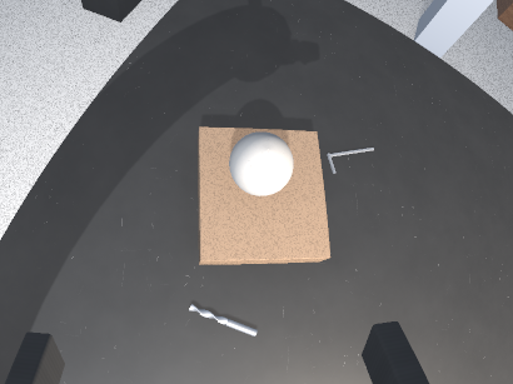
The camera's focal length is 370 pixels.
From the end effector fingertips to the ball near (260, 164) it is 26.3 centimeters.
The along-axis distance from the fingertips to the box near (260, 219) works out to 27.3 centimeters.
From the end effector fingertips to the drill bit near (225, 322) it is 30.8 centimeters.
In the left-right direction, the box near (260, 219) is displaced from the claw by 5.7 centimeters to the right.
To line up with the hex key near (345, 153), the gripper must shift right.
